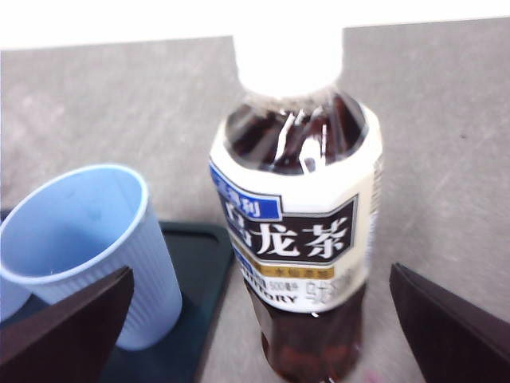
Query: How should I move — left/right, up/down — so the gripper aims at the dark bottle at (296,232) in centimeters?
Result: 1.0 cm to the right and 1.7 cm up in the gripper's frame.
